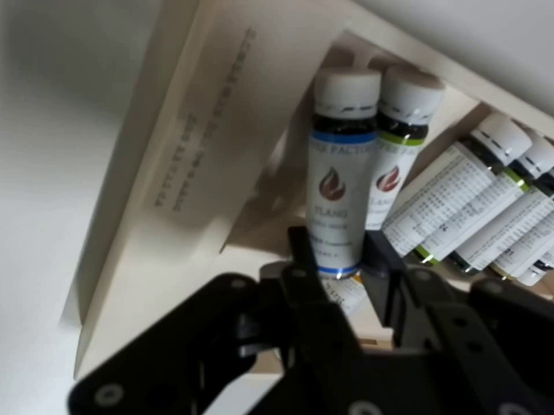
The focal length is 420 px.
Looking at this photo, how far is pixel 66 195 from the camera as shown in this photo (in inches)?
6.16

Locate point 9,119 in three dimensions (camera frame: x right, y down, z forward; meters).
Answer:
(-0.086, -0.028, 0.133)

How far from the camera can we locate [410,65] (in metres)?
0.15

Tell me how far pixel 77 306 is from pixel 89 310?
1.2 cm

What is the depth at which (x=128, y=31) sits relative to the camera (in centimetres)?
12.8

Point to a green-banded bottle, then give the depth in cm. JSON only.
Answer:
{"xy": [397, 150], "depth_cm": 15.6}

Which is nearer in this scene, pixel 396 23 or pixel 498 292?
pixel 498 292

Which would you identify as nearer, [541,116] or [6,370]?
[541,116]

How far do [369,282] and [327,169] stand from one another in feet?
0.15

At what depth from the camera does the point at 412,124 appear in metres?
0.15

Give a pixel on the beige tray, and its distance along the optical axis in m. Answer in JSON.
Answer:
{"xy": [178, 150], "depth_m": 0.127}

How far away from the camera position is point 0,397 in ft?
0.72

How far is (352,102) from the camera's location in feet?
0.44

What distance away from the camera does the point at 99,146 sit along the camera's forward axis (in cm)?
14.9

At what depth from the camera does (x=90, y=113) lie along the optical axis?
14.0 cm

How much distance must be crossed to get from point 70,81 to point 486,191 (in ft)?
0.59

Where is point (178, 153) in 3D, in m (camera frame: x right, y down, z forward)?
(-0.030, -0.016, 0.128)

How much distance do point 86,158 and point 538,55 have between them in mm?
189

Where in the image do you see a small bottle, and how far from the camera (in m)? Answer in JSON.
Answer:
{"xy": [341, 184], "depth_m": 0.147}

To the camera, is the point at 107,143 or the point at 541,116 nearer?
the point at 107,143
